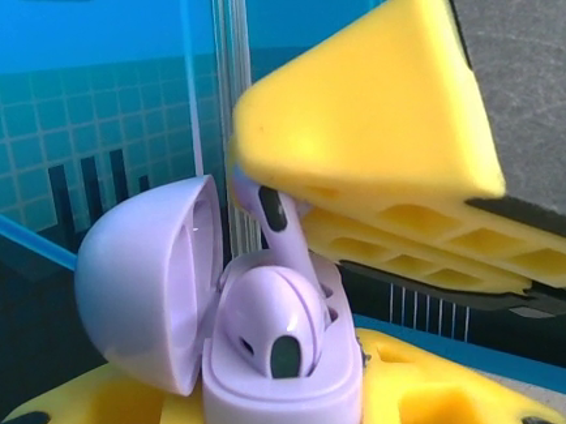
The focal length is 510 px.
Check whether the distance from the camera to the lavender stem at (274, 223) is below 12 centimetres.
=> Yes
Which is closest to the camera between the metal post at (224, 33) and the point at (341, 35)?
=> The point at (341, 35) is closer.
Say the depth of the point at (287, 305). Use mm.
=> 63 millimetres.
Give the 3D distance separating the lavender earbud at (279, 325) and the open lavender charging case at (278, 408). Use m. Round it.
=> approx 0.01 metres
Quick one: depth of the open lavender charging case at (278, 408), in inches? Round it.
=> The depth is 2 inches.
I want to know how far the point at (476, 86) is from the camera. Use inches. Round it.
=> I'd say 3 inches.
